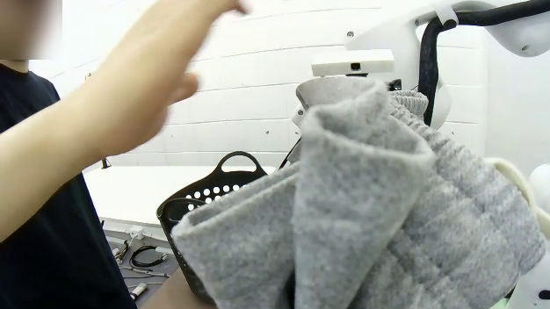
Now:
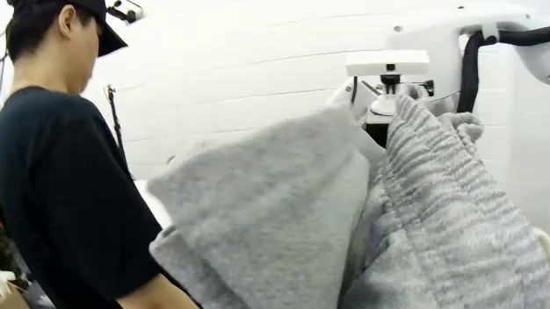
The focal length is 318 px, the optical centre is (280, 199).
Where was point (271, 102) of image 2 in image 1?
[241, 94]
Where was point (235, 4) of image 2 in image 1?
hidden
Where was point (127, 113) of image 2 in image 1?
hidden
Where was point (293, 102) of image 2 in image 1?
[263, 94]
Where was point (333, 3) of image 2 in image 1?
out of view
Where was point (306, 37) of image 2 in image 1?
[277, 31]
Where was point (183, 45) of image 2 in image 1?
hidden
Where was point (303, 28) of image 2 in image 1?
[274, 22]
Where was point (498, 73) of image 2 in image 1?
[472, 67]
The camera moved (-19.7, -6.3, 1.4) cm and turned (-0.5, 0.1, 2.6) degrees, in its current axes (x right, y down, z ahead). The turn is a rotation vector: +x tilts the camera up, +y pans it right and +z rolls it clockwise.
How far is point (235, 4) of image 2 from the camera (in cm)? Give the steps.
Match in image 1: hidden, so can't triangulate
Estimated depth ≈ 150.3 cm
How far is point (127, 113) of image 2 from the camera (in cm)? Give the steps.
Match in image 1: hidden, so can't triangulate
Estimated depth ≈ 195.7 cm
